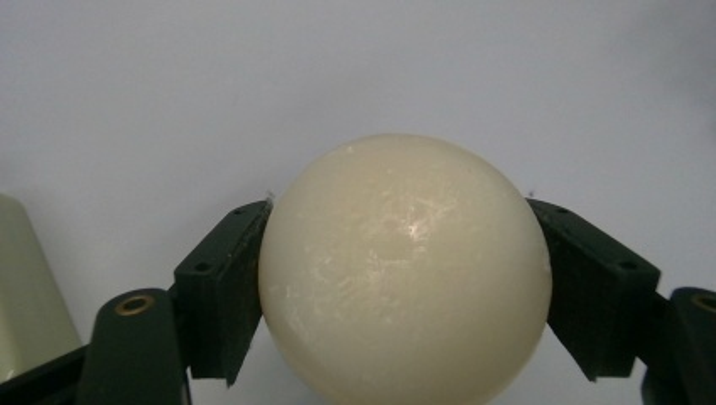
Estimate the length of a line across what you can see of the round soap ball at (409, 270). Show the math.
True size ≈ 6.0 cm
Edge pixels: (260, 270), (549, 270)
Size in the image = 549 - 260 = 289 px
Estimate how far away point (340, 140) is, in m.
0.193
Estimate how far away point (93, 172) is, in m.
0.183
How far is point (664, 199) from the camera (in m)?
0.180
